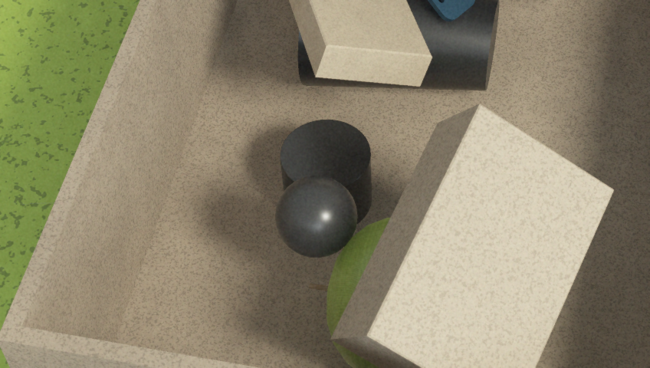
### Find the distance between the spot at (488,182) and the camera. [meters] Digits only.
0.565

### How far is it from the ball seen at (316,216) over to the box seen at (474,251), in meters? Digits only.
0.091

### Camera distance of the box seen at (474,251), in meters? Digits only.
0.558

### Range to the ball seen at (316,216), in meters? Digits only.
0.617

